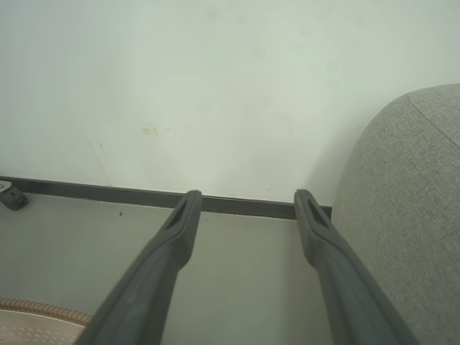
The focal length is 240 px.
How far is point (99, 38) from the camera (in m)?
0.35
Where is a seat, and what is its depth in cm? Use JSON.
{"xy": [453, 215], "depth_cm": 14.4}
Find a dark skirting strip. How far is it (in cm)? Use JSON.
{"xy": [94, 192], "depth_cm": 57.0}
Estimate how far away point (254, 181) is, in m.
0.47
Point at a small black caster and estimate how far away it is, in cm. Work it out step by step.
Pixel: (13, 197)
Edges: (7, 189), (20, 209)
Size in pixels = sqrt((20 - 7)^2 + (209 - 189)^2) = 24 px
True size ≈ 5.4 cm
Distance = focal length * true size / size in pixels = 240 * 5.4 / 24 = 54.0 cm
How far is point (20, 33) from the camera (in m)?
0.36
